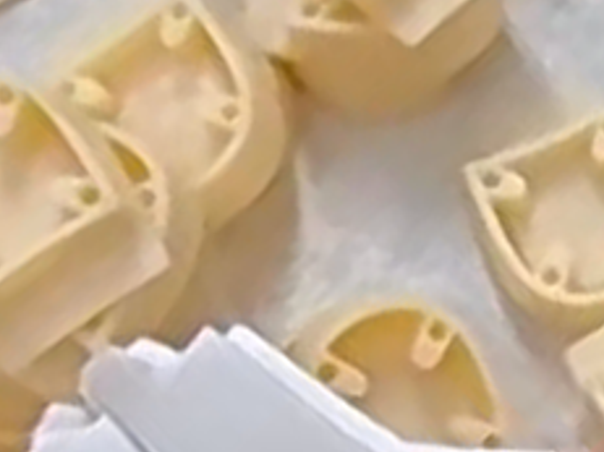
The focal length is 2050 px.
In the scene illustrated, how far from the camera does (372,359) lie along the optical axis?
0.492 metres

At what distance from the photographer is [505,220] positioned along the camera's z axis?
1.706 ft

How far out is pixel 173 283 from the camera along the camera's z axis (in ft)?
1.561

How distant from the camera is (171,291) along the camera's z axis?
0.476 m

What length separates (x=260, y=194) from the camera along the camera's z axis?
1.709ft

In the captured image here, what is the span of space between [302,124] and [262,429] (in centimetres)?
12.1

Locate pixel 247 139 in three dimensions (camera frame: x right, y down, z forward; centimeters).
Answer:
(-1.3, -2.1, 51.1)

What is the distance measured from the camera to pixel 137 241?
470 mm

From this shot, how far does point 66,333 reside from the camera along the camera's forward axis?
0.475 m

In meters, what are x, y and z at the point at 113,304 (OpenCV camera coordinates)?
(-0.042, 0.018, 0.473)

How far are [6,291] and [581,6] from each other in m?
0.175

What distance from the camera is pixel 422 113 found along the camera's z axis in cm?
54.4

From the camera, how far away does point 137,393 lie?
0.446 meters

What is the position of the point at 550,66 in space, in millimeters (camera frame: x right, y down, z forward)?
(66, -42, 541)
